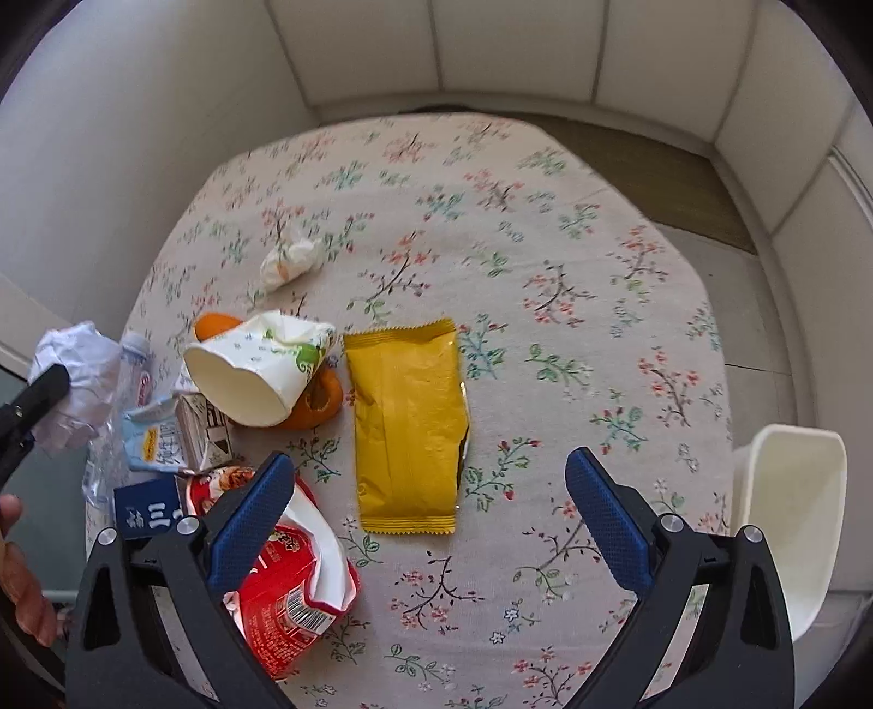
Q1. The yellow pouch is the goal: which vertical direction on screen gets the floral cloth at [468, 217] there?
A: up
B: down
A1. B

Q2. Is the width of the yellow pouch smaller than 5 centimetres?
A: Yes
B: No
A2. B

